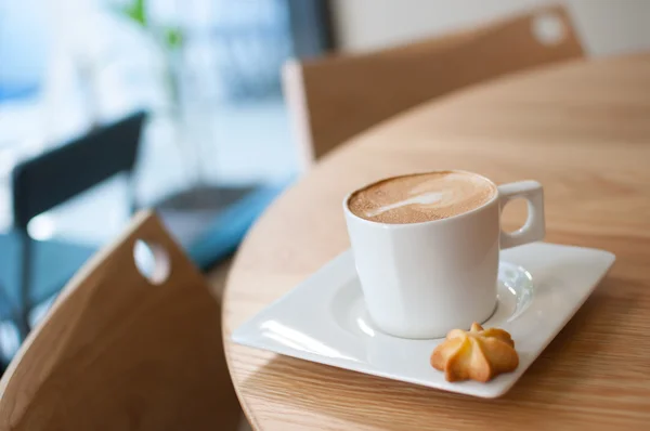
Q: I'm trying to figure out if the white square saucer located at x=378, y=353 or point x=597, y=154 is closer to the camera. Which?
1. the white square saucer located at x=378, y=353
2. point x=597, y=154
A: 1
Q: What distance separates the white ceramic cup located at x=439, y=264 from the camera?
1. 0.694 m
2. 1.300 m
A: 1
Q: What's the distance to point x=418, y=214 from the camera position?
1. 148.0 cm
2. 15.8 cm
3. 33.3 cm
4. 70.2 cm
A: 4
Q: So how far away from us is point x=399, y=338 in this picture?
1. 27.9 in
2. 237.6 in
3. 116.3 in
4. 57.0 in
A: 1
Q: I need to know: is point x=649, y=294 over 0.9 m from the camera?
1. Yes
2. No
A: 2
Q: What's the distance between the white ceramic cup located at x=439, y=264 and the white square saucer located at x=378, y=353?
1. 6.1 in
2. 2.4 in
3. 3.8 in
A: 2
